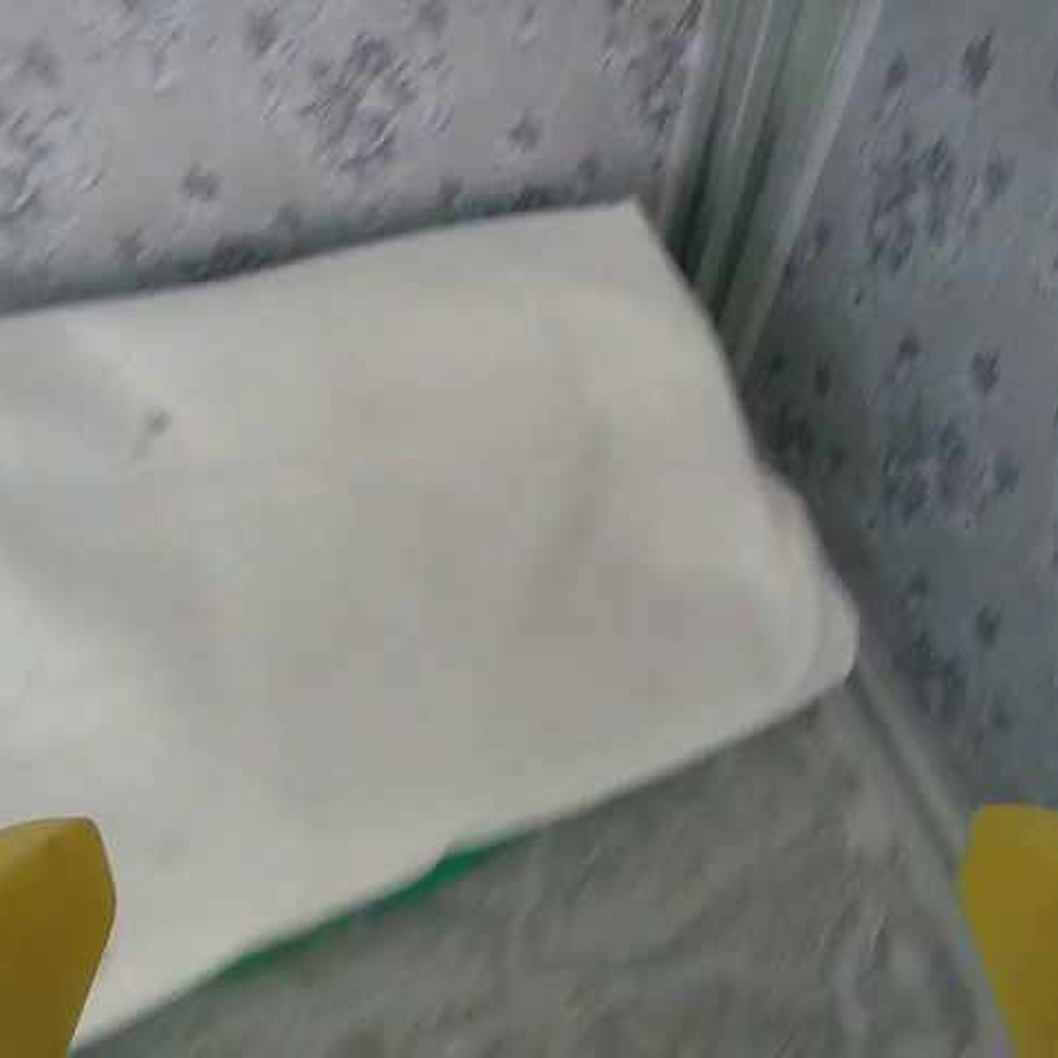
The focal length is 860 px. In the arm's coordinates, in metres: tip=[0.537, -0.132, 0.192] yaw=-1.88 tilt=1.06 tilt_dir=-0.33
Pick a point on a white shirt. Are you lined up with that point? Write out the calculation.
White shirt: at (305, 574)
Spot straight below the gripper: (510, 1021)
Offset right in the picture ~ -0.058 m
Offset up in the picture ~ 0.102 m
Picture right, in the arm's axes = (cos(yaw), sin(yaw)) = (cos(-1.88), sin(-1.88)) = (-0.304, -0.953)
Picture up, in the arm's axes = (-sin(yaw), cos(yaw)) = (0.953, -0.304)
Move = offset right * picture right + offset up * picture up = -0.058 * (-0.304, -0.953) + 0.102 * (0.953, -0.304) = (0.115, 0.024) m
New position = tip + move = (0.537, -0.132) + (0.115, 0.024) = (0.652, -0.108) m
Distance to move = sqrt(0.115**2 + 0.024**2) = 0.117 m
Lined up (within 0.02 m)? 0.117 >= 0.02, so no
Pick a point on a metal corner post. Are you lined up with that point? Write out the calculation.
Metal corner post: at (757, 155)
Spot straight below the gripper: (510, 1021)
Offset right in the picture ~ 0.089 m
Offset up in the picture ~ 0.270 m
Picture right, in the arm's axes = (cos(yaw), sin(yaw)) = (cos(-1.88), sin(-1.88)) = (-0.304, -0.953)
Picture up, in the arm's axes = (-sin(yaw), cos(yaw)) = (0.953, -0.304)
Move = offset right * picture right + offset up * picture up = 0.089 * (-0.304, -0.953) + 0.270 * (0.953, -0.304) = (0.230, -0.167) m
New position = tip + move = (0.537, -0.132) + (0.230, -0.167) = (0.767, -0.299) m
Distance to move = sqrt(0.230**2 + (-0.167)**2) = 0.284 m
Lined up (within 0.02 m)? 0.284 >= 0.02, so no
